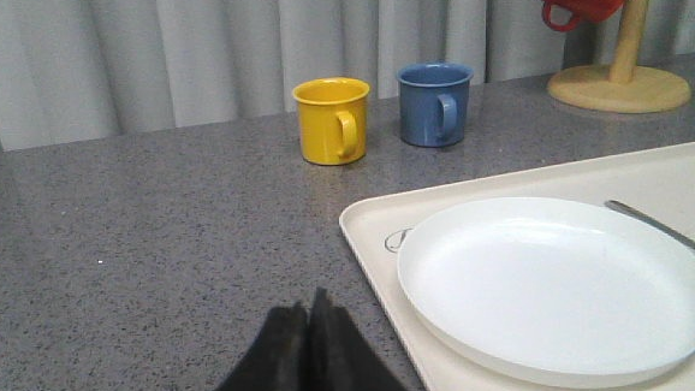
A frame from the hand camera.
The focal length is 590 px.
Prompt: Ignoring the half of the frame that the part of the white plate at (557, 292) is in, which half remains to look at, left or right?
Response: left

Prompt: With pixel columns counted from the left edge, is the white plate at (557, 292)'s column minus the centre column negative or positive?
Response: positive

